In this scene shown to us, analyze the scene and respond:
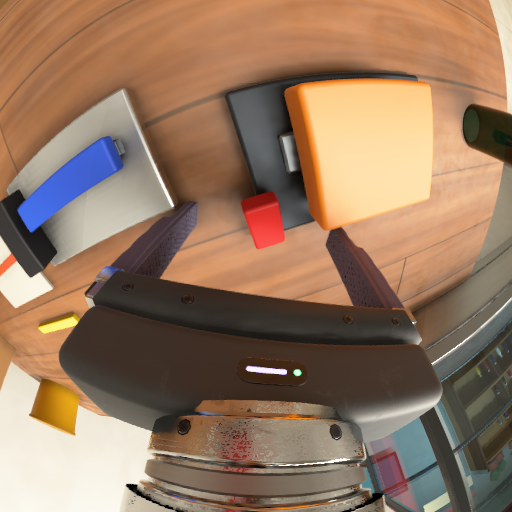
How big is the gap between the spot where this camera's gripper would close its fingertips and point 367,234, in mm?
141

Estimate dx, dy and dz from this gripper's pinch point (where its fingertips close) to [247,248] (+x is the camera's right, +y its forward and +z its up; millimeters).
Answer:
(-17, 33, -23)

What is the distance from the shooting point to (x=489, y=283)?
35.5 centimetres

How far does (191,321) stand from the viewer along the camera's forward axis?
0.211ft

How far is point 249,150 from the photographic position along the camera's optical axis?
166 millimetres

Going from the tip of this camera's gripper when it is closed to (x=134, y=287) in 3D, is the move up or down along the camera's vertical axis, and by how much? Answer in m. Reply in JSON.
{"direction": "down", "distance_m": 0.042}

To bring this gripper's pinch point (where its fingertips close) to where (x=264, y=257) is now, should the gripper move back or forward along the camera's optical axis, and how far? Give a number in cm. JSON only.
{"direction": "forward", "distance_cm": 4.4}

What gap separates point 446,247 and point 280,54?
0.403 meters

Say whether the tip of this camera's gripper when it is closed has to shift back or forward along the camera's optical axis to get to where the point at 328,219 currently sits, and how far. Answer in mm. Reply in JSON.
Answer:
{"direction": "back", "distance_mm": 49}

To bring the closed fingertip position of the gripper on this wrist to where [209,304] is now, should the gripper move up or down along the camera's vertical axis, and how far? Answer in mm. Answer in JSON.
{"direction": "down", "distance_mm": 47}

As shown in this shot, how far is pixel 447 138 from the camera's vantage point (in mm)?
181

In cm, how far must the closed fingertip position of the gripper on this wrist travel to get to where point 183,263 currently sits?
10.2

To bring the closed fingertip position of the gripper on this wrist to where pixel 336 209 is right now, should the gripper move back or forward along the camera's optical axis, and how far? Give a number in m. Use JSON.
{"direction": "back", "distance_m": 0.053}

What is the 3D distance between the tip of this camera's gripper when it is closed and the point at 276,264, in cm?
6.9

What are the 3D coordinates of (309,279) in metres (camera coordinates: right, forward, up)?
(0.070, 0.282, -0.031)

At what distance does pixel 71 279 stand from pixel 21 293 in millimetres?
141

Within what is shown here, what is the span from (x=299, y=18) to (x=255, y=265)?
0.863ft

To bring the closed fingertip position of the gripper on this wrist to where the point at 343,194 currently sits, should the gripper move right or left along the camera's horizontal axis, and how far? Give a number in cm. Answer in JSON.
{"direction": "right", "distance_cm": 5.5}

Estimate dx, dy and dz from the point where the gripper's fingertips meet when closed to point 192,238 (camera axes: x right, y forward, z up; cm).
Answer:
(-7.3, 1.6, -1.3)

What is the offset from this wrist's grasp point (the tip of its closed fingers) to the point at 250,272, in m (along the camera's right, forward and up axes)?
(-0.014, 0.054, -0.050)
